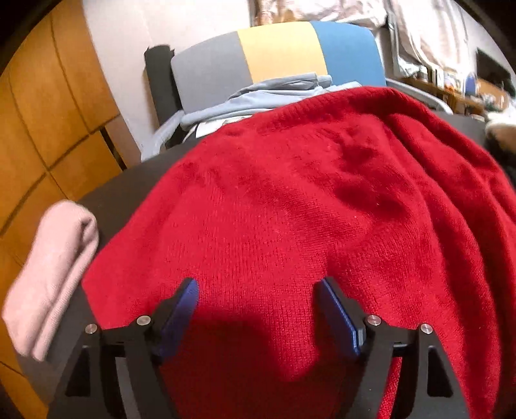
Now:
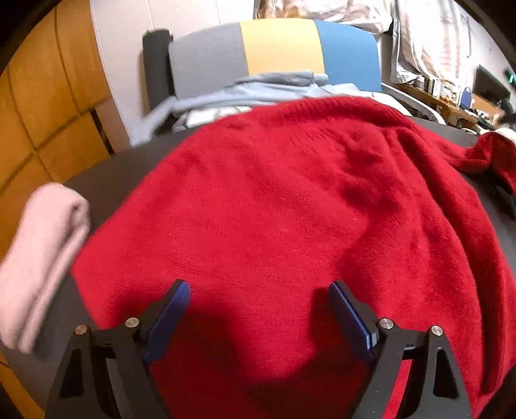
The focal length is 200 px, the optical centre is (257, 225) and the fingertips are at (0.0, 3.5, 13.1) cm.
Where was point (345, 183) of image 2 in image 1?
[341, 183]
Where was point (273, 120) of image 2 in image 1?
[270, 124]
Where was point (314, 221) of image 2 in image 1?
[310, 223]
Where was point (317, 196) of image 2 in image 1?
[313, 198]
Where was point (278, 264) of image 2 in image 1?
[274, 267]
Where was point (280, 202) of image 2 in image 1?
[275, 206]
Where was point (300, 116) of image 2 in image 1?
[296, 118]
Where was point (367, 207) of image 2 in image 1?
[366, 206]
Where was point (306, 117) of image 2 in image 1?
[302, 118]
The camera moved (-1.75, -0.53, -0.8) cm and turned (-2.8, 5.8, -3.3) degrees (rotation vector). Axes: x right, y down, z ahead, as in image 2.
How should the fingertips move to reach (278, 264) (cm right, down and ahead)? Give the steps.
Match in image 1: (274, 267)
Lens distortion: small
Without the rotation = (274, 267) rotated by (2.8, -5.8, 3.3) degrees = (252, 257)
Shift in x = 252 - 278 = -26 px
Pixels from centre = 252 - 257 = -5 px
Depth = (focal length × move right - pixels from centre × move ahead) / shift = (200 × (-1.75) - (-5) × (-0.8)) / (-26) = (-350 - 4) / (-26) = -354 / (-26) = 13.6 cm
Right of the camera = (x - centre x) × depth / focal length = (278 - 257) × 13.6 / 200 = 1.4 cm
Down from the camera = (y - centre y) × depth / focal length = (264 - 225) × 13.6 / 200 = 2.7 cm
Offset = (right, down, depth) - fingertips = (1.4, 2.7, 13.6) - (0.0, 3.5, 13.1) = (1.4, -0.8, 0.5) cm
Between the fingers? maybe
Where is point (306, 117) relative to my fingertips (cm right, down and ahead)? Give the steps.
Match in image 1: (302, 118)
Lens distortion: too large to triangulate
Depth ≈ 25.3 cm
Right of the camera ≈ 7.2 cm
Down from the camera ≈ -15.6 cm
Offset = (right, down, depth) - fingertips = (7.2, -15.6, 25.3) - (0.0, 3.5, 13.1) = (7.2, -19.1, 12.2) cm
Between the fingers? no
